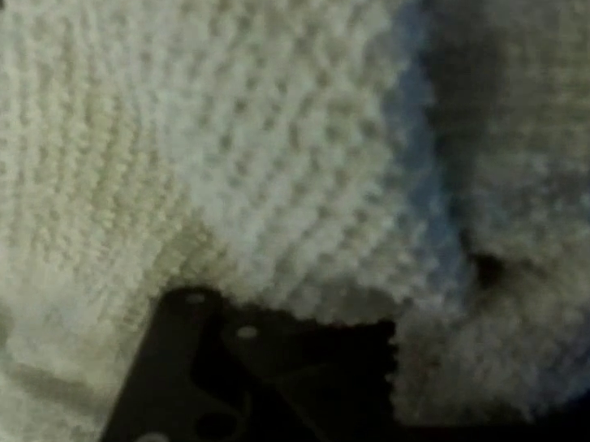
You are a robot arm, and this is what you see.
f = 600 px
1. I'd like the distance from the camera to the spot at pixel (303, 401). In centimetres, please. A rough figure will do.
Looking through the camera, the spot at pixel (303, 401) is about 9 centimetres away.
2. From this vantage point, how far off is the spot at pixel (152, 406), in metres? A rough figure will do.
The spot at pixel (152, 406) lies at roughly 0.09 metres from the camera.
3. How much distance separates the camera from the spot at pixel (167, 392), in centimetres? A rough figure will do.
From where the picture was taken, the spot at pixel (167, 392) is about 10 centimetres away.
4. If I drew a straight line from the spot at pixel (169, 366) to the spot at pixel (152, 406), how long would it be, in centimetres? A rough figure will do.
distance from the spot at pixel (169, 366) to the spot at pixel (152, 406) is roughly 1 centimetre
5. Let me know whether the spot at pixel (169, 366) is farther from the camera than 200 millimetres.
No.
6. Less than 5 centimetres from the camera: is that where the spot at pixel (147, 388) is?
No.
